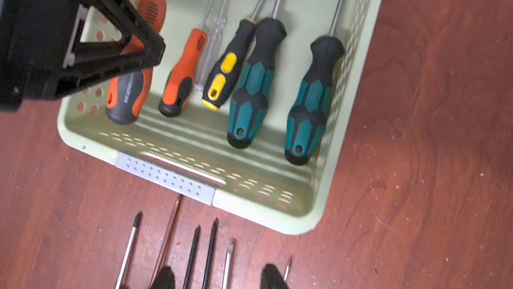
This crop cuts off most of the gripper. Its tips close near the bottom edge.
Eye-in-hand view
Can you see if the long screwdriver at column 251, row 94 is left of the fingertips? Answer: No
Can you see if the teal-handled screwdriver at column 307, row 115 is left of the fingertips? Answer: No
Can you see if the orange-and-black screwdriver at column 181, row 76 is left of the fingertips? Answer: Yes
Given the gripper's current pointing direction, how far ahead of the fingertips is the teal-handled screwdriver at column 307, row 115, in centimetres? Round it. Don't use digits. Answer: Fourteen centimetres
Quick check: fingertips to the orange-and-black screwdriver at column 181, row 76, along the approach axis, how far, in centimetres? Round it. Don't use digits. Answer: Twenty centimetres
